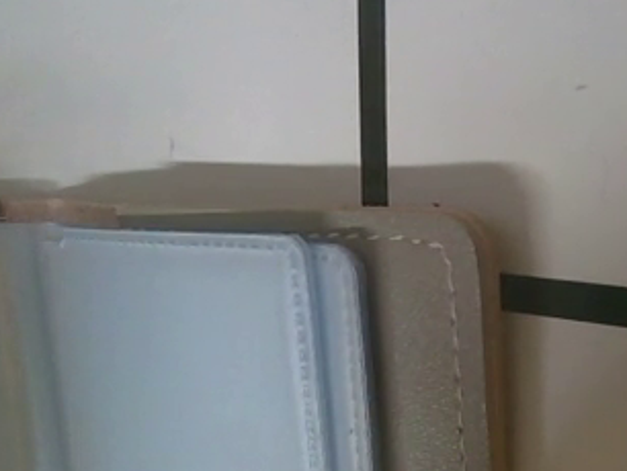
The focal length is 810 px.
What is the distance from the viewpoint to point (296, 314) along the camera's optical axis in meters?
0.093

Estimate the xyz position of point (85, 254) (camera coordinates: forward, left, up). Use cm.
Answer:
(12.4, 3.3, -0.3)

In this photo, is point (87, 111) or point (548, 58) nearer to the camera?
point (548, 58)

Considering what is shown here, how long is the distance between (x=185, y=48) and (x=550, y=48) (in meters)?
0.055

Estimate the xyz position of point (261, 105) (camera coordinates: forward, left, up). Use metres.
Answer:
(0.106, 0.006, 0.016)

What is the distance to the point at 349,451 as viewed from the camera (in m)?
0.092

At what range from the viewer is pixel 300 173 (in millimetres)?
102

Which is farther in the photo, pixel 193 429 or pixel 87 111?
pixel 87 111

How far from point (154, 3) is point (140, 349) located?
0.156ft

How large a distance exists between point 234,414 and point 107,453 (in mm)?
32

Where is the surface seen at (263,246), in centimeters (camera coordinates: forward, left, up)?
(9.5, 0.6, -0.1)

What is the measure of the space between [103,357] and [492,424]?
0.215 ft

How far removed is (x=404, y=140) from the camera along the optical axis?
0.091 meters

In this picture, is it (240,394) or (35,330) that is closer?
(240,394)

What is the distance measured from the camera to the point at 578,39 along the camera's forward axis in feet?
0.248

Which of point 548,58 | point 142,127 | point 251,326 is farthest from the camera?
point 142,127

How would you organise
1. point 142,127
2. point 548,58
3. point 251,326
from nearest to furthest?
1. point 548,58
2. point 251,326
3. point 142,127

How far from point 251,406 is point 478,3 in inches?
2.15

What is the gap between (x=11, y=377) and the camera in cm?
14.4

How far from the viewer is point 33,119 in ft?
0.470

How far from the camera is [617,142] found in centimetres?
7.3

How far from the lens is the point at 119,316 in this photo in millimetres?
120
